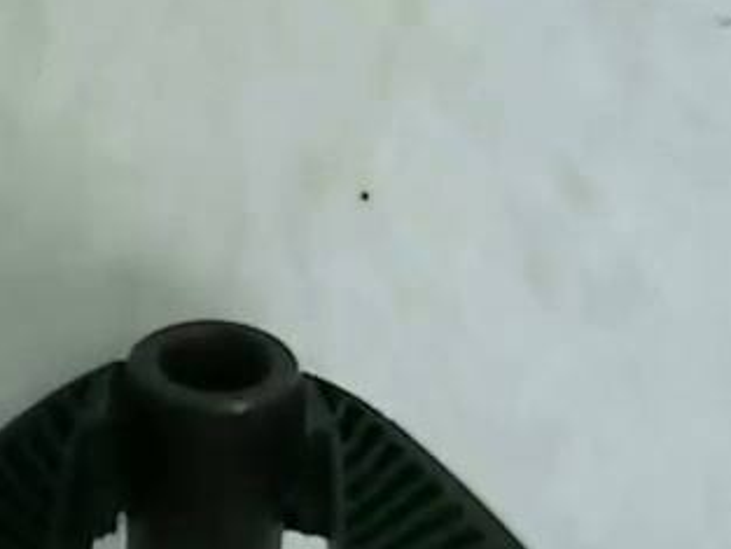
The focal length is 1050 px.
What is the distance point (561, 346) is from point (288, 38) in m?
0.053

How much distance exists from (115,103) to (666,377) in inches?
3.13

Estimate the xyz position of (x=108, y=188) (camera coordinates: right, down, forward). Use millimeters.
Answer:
(-31, -10, 125)

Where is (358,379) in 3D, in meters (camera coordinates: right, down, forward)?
(-0.001, 0.013, 0.135)

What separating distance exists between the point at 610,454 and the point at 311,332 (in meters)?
0.044

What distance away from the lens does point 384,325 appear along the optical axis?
13.4 centimetres

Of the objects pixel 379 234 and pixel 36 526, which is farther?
pixel 379 234

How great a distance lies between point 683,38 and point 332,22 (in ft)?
0.145

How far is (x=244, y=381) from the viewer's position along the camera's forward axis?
0.124 metres

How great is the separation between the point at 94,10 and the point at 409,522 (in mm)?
69

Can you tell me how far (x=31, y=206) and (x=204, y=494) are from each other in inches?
1.59

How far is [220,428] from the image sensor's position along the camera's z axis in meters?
0.111

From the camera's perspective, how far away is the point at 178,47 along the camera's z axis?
0.125 meters

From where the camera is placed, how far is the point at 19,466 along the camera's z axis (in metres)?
0.108

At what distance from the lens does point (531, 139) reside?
135 mm

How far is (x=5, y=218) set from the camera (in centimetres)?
12.3

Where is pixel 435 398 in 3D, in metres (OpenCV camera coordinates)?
(0.009, 0.016, 0.137)

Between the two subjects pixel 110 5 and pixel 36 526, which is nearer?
pixel 36 526

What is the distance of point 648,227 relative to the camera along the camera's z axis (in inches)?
5.50

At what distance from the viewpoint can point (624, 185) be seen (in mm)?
138
